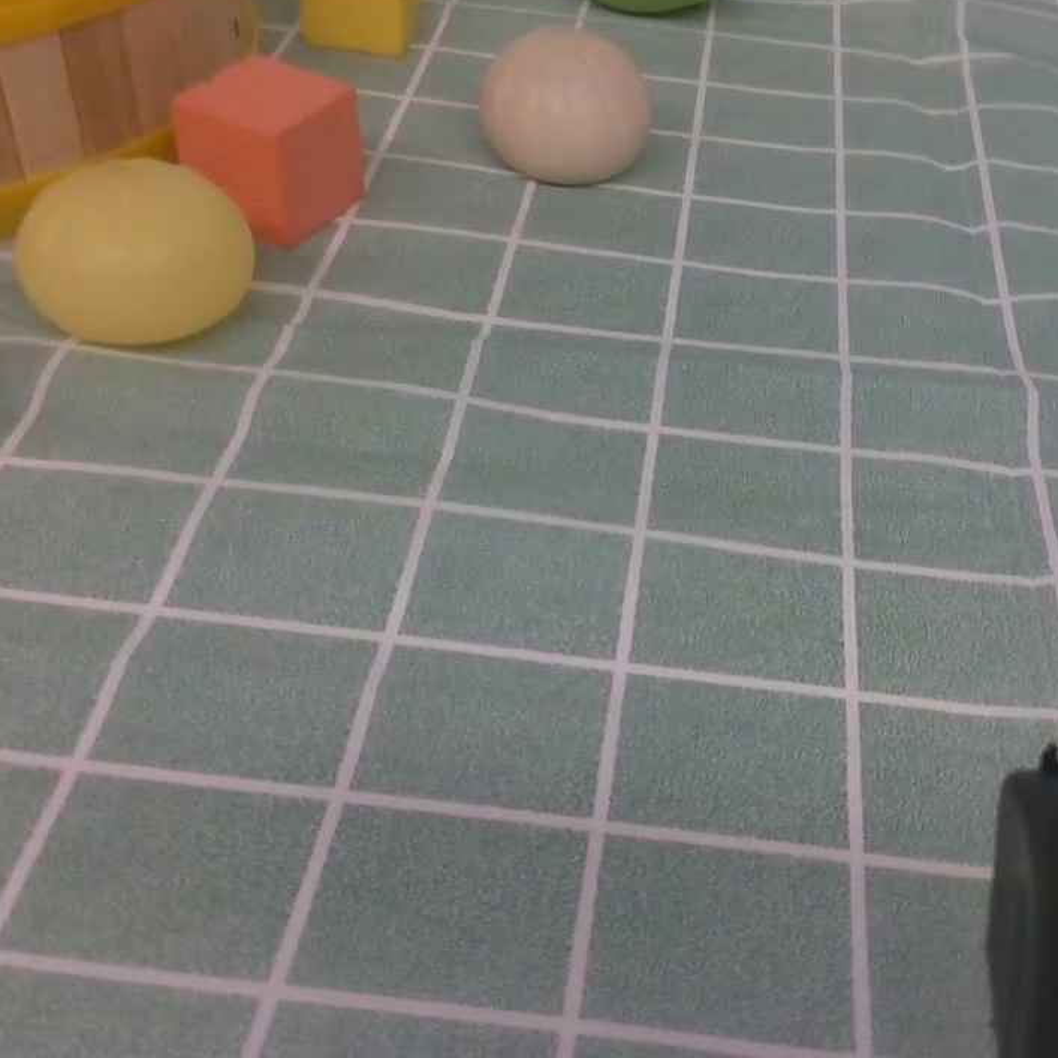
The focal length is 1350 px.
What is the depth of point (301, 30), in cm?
47.1
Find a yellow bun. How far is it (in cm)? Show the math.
Position in the image: (133, 252)
Opposite edges: (134, 159), (134, 346)
Apparent size = 346 - 159 = 187 px
Actual size ~ 4.5 cm
Distance from the camera = focal length * actual size / apparent size = 1350 * 4.5 / 187 = 32.5 cm
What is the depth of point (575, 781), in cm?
25.9
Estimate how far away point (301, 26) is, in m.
0.472
